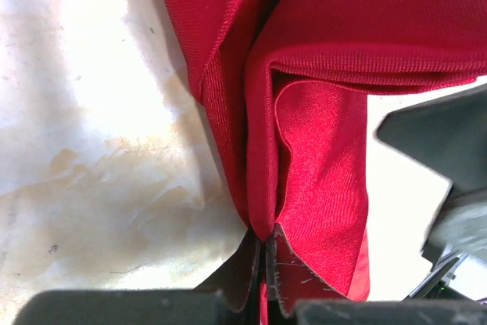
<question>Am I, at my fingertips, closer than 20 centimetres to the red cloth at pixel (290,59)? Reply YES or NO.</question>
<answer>YES</answer>
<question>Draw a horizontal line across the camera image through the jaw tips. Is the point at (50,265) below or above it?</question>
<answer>below</answer>
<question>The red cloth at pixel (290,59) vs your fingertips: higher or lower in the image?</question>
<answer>higher</answer>
